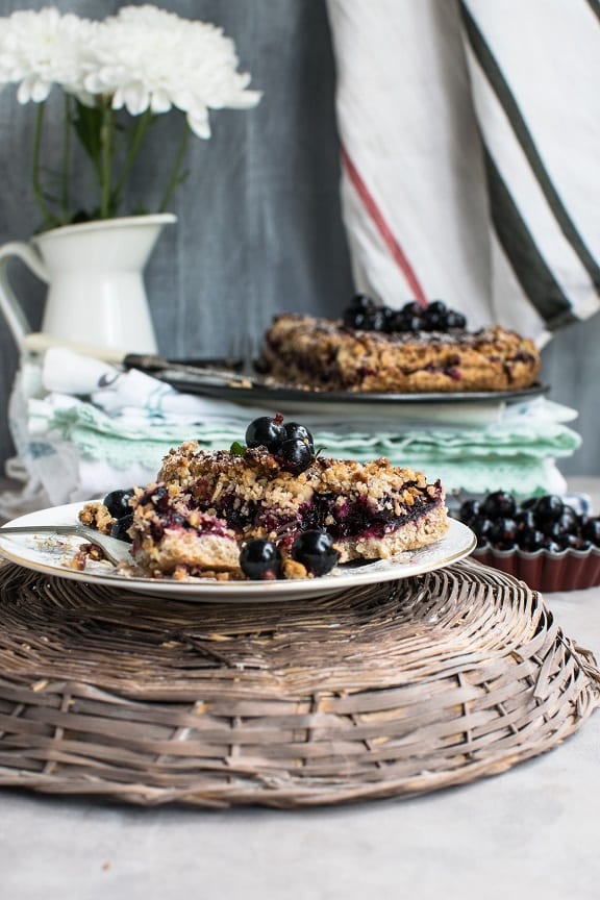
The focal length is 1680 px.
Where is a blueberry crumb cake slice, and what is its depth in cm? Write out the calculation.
Pixel: (277, 508)
Edges: (133, 515), (443, 502)
Size in the image = sqrt((443 - 133)^2 + (515 - 502)^2) = 310 px
Actual size ≈ 11.0 cm
Depth = focal length * actual size / size in the image = 1680 * 11.0 / 310 = 59.6 cm
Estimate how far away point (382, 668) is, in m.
0.546
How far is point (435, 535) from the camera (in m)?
0.607
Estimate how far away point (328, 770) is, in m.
0.524
